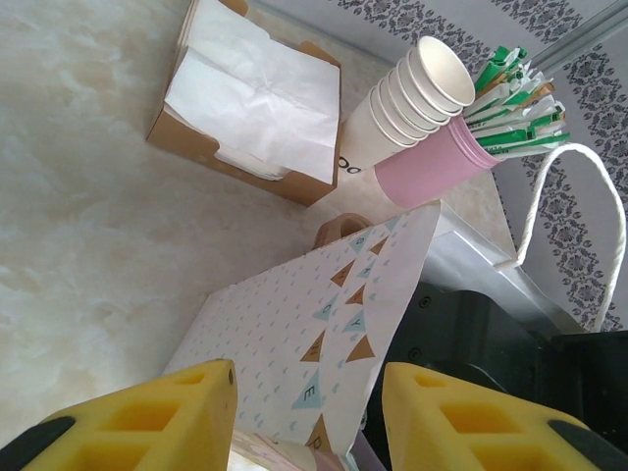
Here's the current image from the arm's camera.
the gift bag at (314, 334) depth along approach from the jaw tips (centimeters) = 5.8
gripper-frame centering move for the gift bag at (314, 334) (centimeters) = right by 0.2 and down by 3.4
